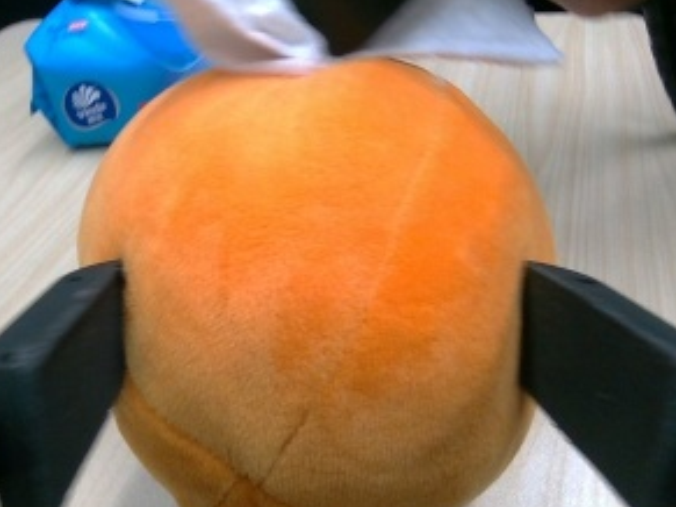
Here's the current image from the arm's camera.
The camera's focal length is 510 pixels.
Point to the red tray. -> I can't answer that: there isn't a red tray in the photo.
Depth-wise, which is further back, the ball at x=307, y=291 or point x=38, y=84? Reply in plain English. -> Point x=38, y=84 is further away.
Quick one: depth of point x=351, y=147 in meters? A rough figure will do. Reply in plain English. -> That's 0.09 metres.
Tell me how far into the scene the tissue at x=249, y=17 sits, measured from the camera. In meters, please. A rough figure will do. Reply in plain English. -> Depth: 0.10 metres.
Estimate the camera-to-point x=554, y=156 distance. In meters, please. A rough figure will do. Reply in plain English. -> Somewhere near 0.27 metres.
